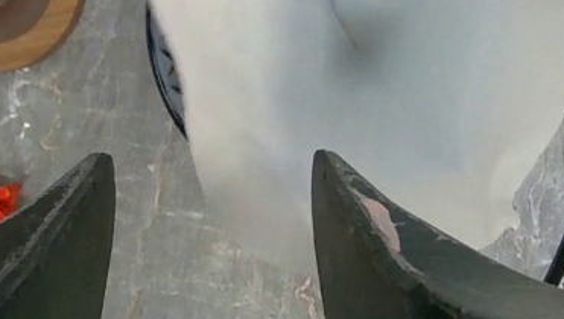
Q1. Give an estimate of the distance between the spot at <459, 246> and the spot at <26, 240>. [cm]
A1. Going straight from the spot at <459, 246> to the spot at <26, 240> covers 6.1 cm.

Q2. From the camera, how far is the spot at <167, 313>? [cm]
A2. The camera is separated from the spot at <167, 313> by 36.7 cm.

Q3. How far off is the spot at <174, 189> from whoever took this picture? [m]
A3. In camera coordinates, the spot at <174, 189> has a depth of 0.360 m.

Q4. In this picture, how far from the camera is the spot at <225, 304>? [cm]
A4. The camera is separated from the spot at <225, 304> by 36.6 cm.

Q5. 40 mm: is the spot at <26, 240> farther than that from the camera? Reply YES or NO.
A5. YES

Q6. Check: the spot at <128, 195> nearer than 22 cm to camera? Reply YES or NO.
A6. NO

